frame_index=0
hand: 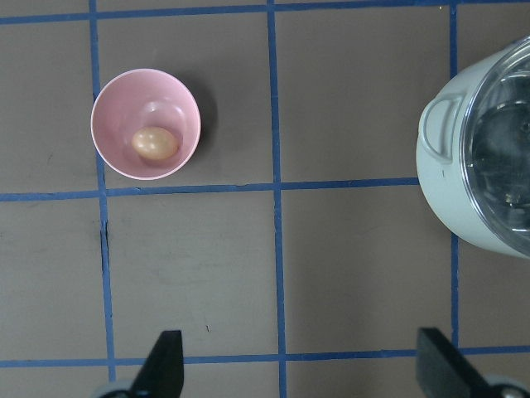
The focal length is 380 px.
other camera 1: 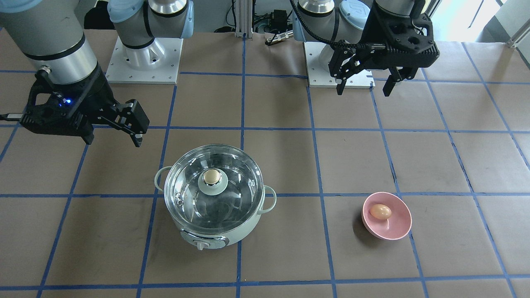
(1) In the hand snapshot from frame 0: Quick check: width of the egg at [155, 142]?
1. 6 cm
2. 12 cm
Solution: 1.
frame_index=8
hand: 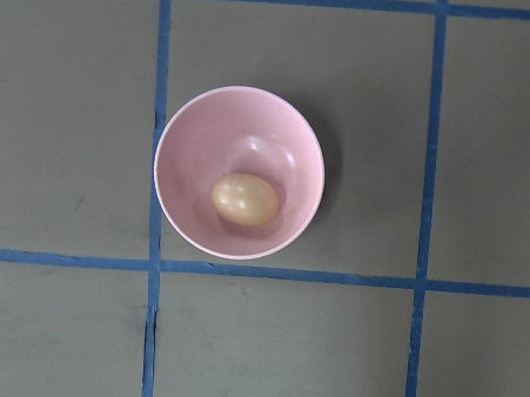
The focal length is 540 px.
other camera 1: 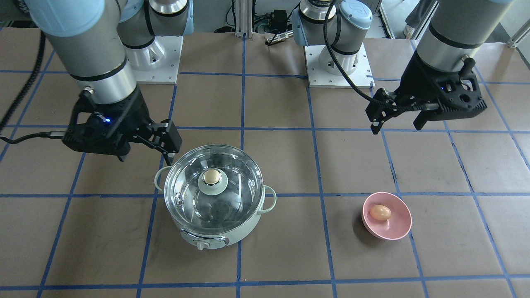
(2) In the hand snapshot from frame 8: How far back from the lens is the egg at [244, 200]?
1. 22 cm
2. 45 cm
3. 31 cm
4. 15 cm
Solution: 2.
